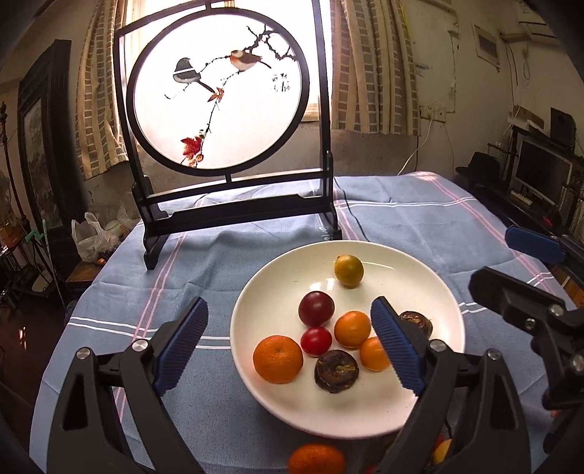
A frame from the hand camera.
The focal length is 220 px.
In image coordinates, must the black-framed round bird screen move up or down to reach the white plate at pixel (431, 288)?
A: down
B: up

A: down

From the camera's view, to reach the white plate at pixel (431, 288), which way must the black-framed round bird screen travel horizontally?
A: left
B: right

B: right

To get to the yellow-green fruit at pixel (349, 271), what vertical direction in the photo does the black-framed round bird screen need to move in?
A: up
B: down

B: down

